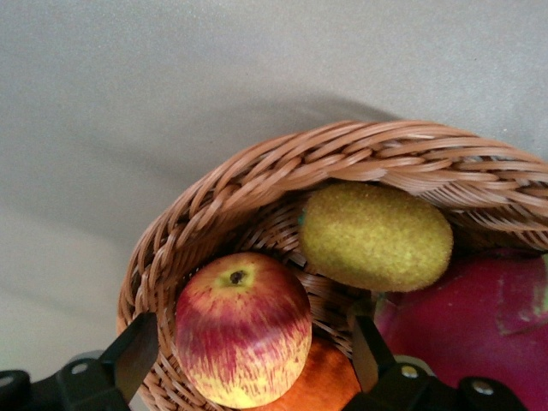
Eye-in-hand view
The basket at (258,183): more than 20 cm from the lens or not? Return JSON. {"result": false}
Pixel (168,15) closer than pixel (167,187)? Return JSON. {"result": true}
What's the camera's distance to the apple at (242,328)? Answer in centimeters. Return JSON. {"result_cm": 14.2}
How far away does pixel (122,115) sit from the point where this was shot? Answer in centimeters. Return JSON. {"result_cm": 18.3}
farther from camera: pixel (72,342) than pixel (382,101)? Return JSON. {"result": true}
